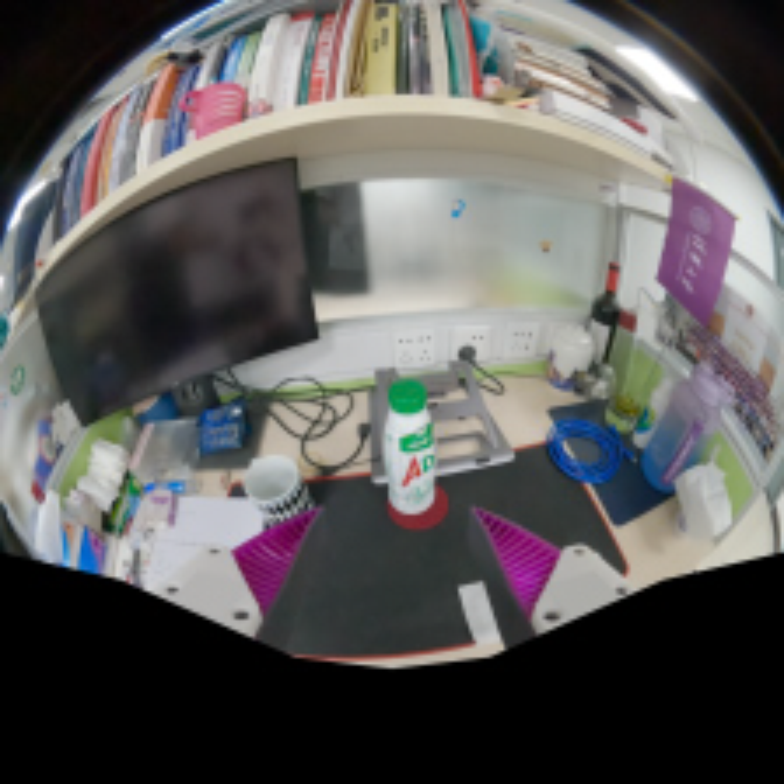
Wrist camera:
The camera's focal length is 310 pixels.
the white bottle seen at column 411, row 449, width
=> 0.05 m.
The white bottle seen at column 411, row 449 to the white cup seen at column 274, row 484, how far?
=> 0.21 m.
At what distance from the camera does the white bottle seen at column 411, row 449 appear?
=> 0.33 m.
